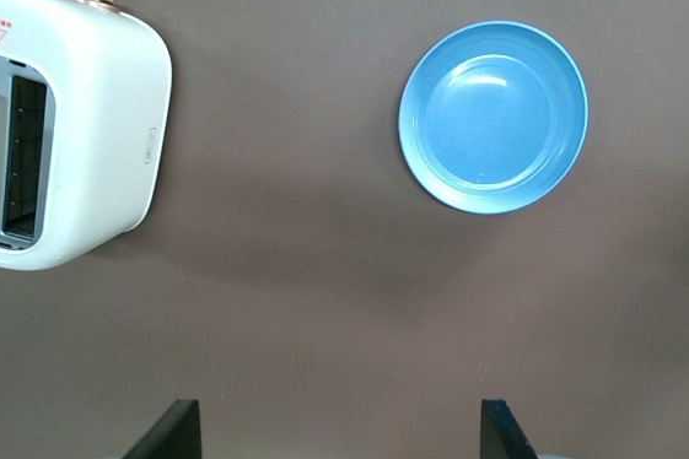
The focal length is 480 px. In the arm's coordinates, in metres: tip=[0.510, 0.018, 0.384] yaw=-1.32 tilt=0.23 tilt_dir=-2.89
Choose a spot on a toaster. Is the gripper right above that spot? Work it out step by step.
Toaster: pixel (87, 114)
Spot straight below the gripper: (362, 177)
Offset right in the image ≈ -0.210 m
Offset up in the image ≈ 0.085 m
Image right, in the arm's axes = (cos(yaw), sin(yaw)) = (cos(-1.32), sin(-1.32)) = (0.248, -0.969)
Image up, in the arm's axes = (-sin(yaw), cos(yaw)) = (0.969, 0.248)
Move = offset right × image right + offset up × image up = -0.210 × (0.248, -0.969) + 0.085 × (0.969, 0.248) = (0.030, 0.225) m
Target = tip + move = (0.510, 0.018) + (0.030, 0.225) = (0.540, 0.243) m
Length of the move = √(0.030² + 0.225²) = 0.227 m
Lined up (within 0.02 m)? 0.227 ≥ 0.02, so no
